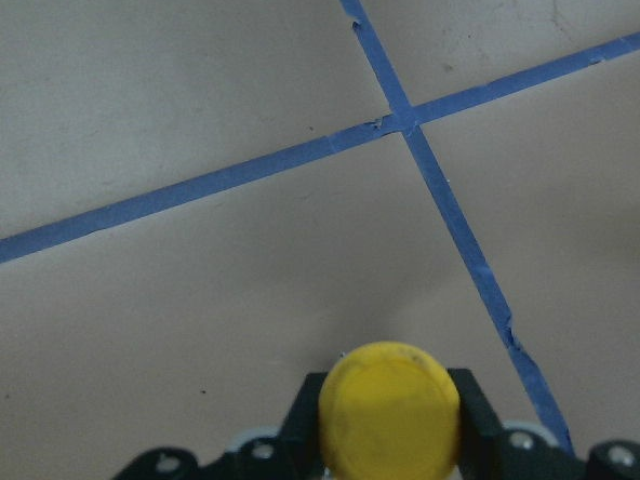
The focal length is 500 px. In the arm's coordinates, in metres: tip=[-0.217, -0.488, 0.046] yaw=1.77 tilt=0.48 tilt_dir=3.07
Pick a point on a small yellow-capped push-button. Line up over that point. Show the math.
Small yellow-capped push-button: pixel (390, 426)
Where the gripper would land: (385, 401)
Error right in the image ≈ -0.005 m
Error up in the image ≈ -0.006 m
Image right, in the arm's axes = (cos(yaw), sin(yaw)) = (cos(1.77), sin(1.77)) = (-0.198, 0.980)
Image up, in the arm's axes = (-sin(yaw), cos(yaw)) = (-0.980, -0.198)
Move = error right × image right + error up × image up = -0.005 × (-0.198, 0.980) + (-0.006) × (-0.980, -0.198) = (0.007, -0.004) m
Goal = tip + move = (-0.217, -0.488) + (0.007, -0.004) = (-0.210, -0.492) m
Distance to move = √(0.007² + (-0.004)²) = 0.008 m
Lined up before the move (within 0.02 m)? 0.008 < 0.02, so yes
